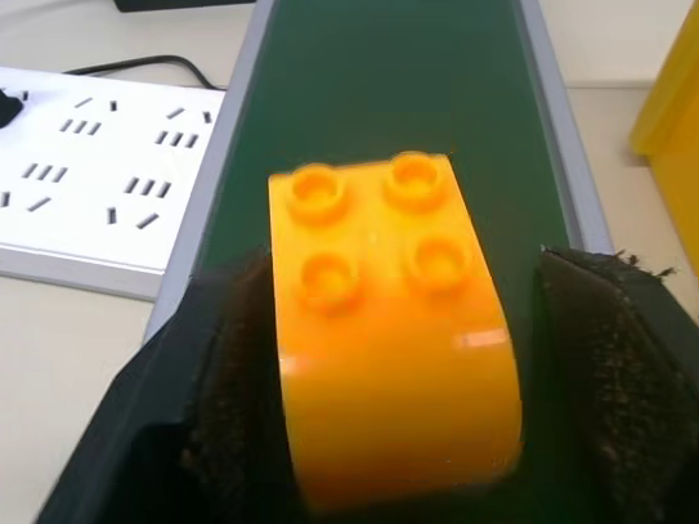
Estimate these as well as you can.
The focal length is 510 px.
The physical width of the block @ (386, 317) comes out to 1.3 inches.
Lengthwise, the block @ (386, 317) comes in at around 2.1 inches.
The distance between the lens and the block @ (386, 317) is 2.9 inches.
